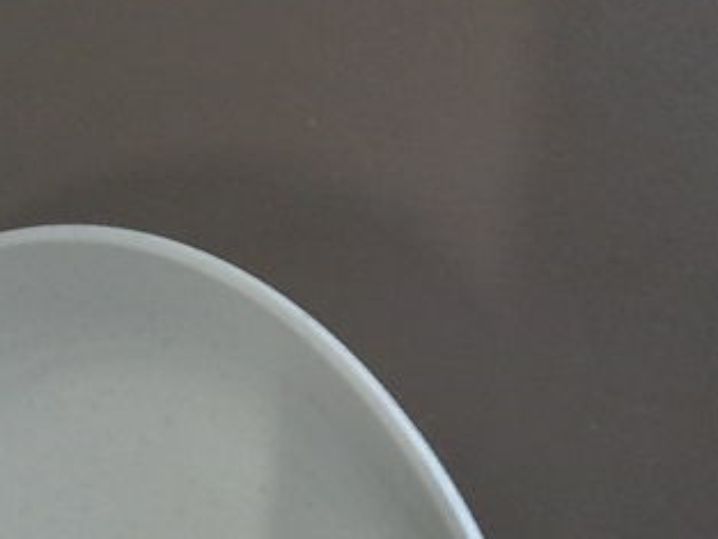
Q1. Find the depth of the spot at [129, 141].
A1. 9.8 inches

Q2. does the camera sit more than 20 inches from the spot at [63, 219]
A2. nope

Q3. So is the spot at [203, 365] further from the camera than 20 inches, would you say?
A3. nope

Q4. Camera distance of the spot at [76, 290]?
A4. 8.5 inches

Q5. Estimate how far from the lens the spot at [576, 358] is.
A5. 8.1 inches

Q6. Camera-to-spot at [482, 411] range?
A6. 8.3 inches

